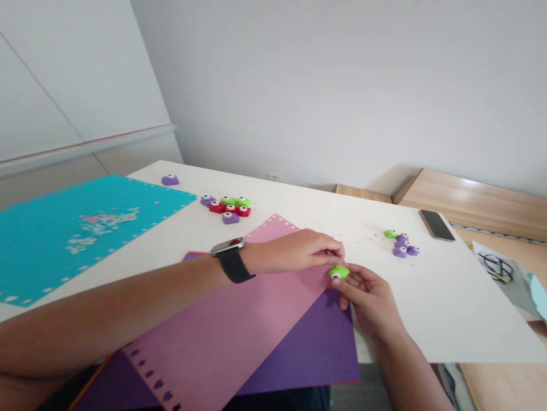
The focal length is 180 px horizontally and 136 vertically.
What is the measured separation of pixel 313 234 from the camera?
10.80 inches

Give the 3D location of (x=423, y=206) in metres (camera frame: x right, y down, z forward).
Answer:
(0.935, 0.009, 0.898)

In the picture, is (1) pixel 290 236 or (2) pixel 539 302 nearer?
(1) pixel 290 236

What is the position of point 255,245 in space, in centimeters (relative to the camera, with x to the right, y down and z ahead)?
(-2.1, 7.3, 26.8)

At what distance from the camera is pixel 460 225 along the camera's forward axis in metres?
0.922

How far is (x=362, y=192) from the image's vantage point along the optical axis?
106.6 centimetres

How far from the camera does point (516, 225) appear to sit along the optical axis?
819mm

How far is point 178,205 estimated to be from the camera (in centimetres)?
49.8

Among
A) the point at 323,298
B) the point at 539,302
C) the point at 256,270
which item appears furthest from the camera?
the point at 539,302

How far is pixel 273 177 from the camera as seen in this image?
1262mm

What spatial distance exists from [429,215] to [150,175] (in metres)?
0.866

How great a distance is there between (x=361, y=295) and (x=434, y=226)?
1.556ft

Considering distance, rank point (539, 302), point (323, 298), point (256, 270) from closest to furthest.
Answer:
point (256, 270) < point (323, 298) < point (539, 302)

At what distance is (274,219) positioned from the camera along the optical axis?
41.1 centimetres

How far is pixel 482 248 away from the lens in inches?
25.07

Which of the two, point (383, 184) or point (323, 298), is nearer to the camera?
point (323, 298)

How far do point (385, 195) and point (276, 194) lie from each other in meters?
0.917

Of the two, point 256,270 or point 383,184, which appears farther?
point 383,184

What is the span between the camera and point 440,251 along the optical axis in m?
0.386

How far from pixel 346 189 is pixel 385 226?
0.666 metres

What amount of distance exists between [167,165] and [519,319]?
3.324 ft

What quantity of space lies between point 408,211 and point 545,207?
1.321m

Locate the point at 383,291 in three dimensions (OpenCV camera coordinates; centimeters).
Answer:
(17.1, 18.2, 24.6)
